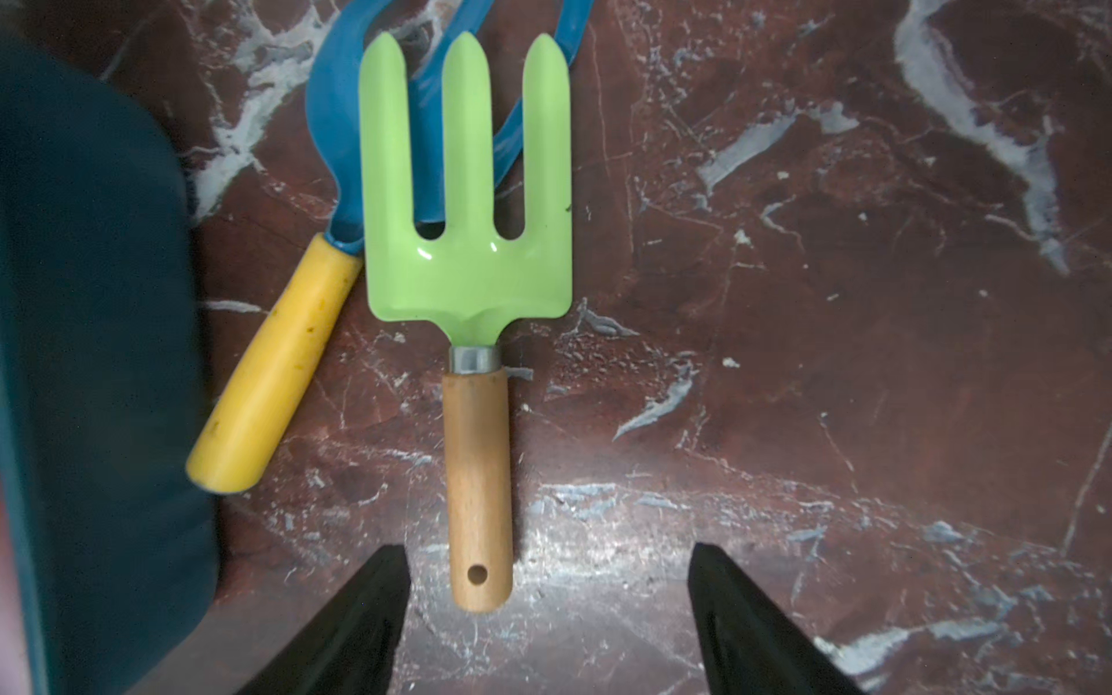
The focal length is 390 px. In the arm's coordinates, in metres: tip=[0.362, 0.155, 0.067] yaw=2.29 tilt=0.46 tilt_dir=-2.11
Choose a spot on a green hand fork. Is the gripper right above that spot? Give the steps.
Green hand fork: at (469, 281)
Going straight down, the gripper lands at: (570, 478)
Offset right in the image ~ -0.034 m
Offset up in the image ~ 0.069 m
Image right, in the arm's axes = (cos(yaw), sin(yaw)) = (cos(2.29), sin(2.29)) = (-0.659, 0.752)
Image up, in the arm's axes = (-sin(yaw), cos(yaw)) = (-0.752, -0.659)
Move = offset right * image right + offset up * image up = -0.034 * (-0.659, 0.752) + 0.069 * (-0.752, -0.659) = (-0.029, -0.071) m
Target = tip + move = (0.362, 0.155) + (-0.029, -0.071) = (0.333, 0.084) m
Length of the move = sqrt((-0.029)**2 + (-0.071)**2) = 0.077 m
Lined up (within 0.02 m)? 0.077 >= 0.02, so no
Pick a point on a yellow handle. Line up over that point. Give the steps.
Yellow handle: at (241, 435)
Going straight down, the gripper lands at: (570, 478)
Offset right in the image ~ -0.121 m
Offset up in the image ~ 0.015 m
Image right, in the arm's axes = (cos(yaw), sin(yaw)) = (cos(2.29), sin(2.29)) = (-0.659, 0.752)
Image up, in the arm's axes = (-sin(yaw), cos(yaw)) = (-0.752, -0.659)
Move = offset right * image right + offset up * image up = -0.121 * (-0.659, 0.752) + 0.015 * (-0.752, -0.659) = (0.068, -0.101) m
Target = tip + move = (0.362, 0.155) + (0.068, -0.101) = (0.430, 0.054) m
Length of the move = sqrt(0.068**2 + (-0.101)**2) = 0.122 m
Lined up to begin with (within 0.02 m)? 0.122 >= 0.02, so no
